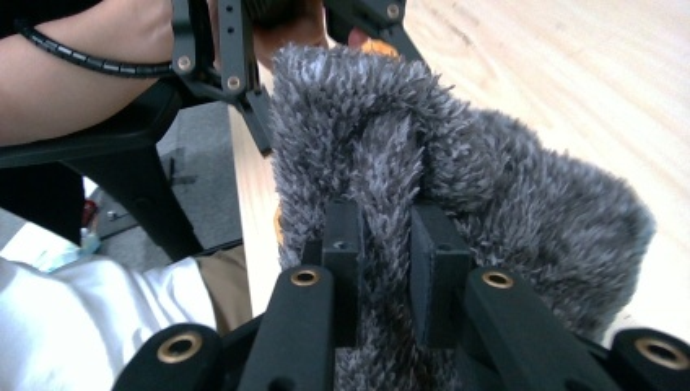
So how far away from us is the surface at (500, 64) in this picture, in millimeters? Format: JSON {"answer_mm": 333}
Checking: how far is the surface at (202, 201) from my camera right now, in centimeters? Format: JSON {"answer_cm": 131.6}
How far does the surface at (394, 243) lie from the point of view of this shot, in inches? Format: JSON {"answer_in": 3.4}
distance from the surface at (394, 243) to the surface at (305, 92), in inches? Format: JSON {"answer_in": 1.7}
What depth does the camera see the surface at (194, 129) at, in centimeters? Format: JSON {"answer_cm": 159.7}
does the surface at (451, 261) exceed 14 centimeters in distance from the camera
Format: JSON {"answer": false}
